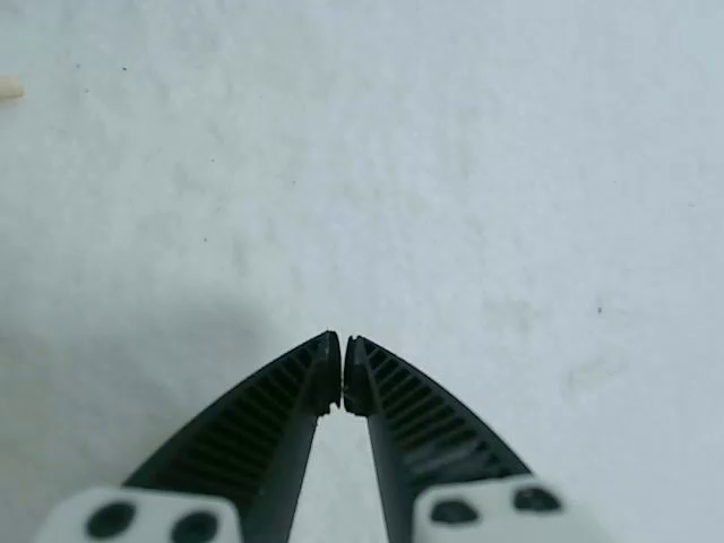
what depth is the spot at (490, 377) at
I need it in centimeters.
20.9 cm
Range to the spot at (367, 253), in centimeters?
19.2 cm
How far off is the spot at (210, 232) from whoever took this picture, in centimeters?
17.5 cm
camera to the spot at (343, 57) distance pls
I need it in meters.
0.201 m
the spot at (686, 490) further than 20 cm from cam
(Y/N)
Y
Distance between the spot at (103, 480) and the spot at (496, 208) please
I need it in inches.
6.8 in
